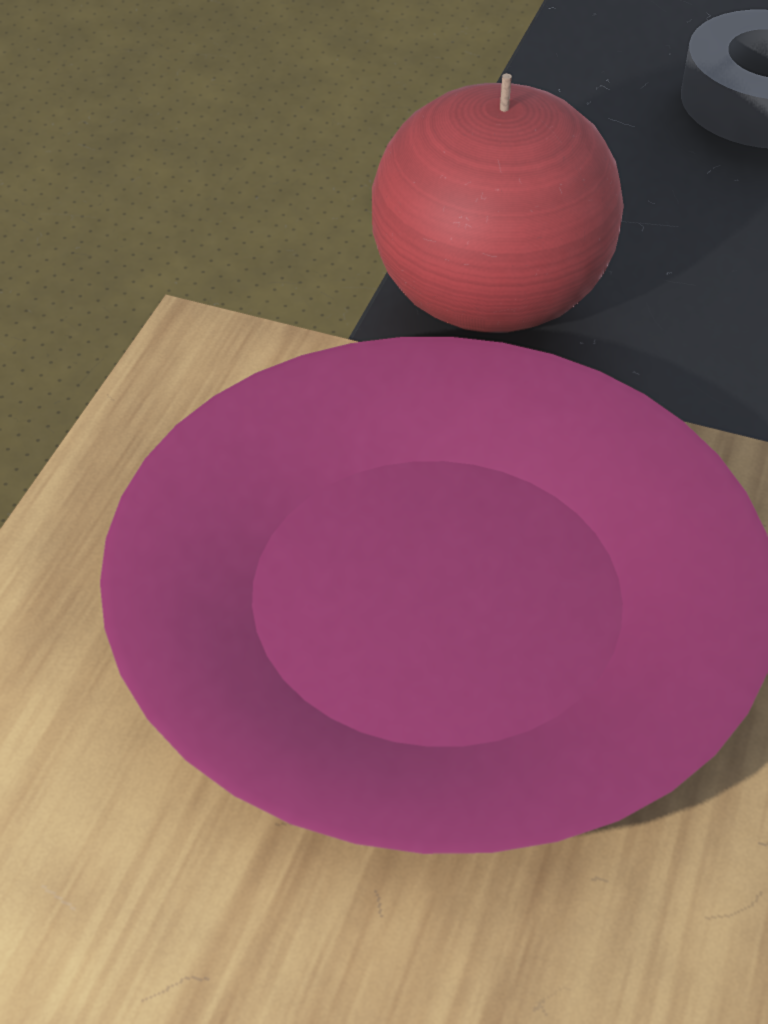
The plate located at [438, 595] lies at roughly 39cm from the camera.
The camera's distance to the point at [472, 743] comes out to 36cm.
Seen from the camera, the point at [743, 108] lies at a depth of 53cm.
